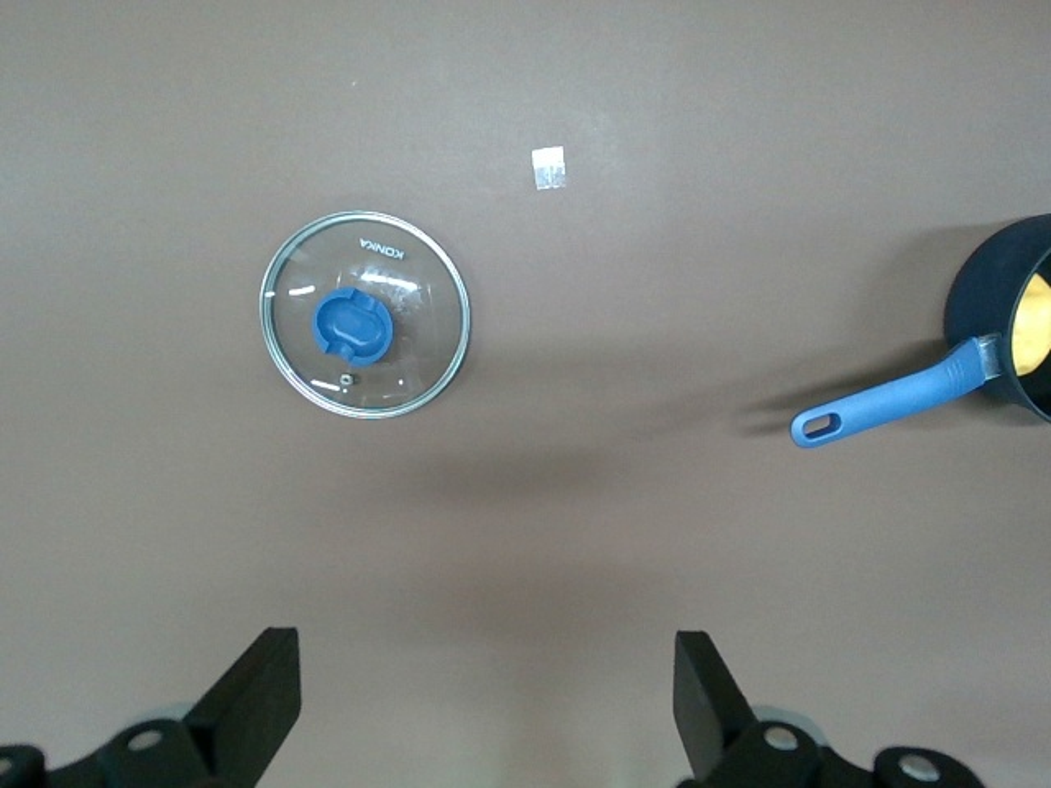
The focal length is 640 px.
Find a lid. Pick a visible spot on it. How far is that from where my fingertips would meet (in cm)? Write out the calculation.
Where the fingertips would meet: at (490, 641), depth: about 16.4 cm
Lid: at (363, 299), depth: about 47.7 cm
Ahead = object depth - fingertip depth = 47.7 - 16.4 = 31.3 cm
Right of the fingertips: about -11.5 cm
Down from the fingertips: about -13.8 cm
Total distance = sqrt(ahead^2 + right^2 + down^2) = sqrt(31.3^2 + (-11.5)^2 + (-13.8)^2) = 36.1 cm
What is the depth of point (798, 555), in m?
0.59
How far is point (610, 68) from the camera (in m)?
0.48
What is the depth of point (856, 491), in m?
0.57
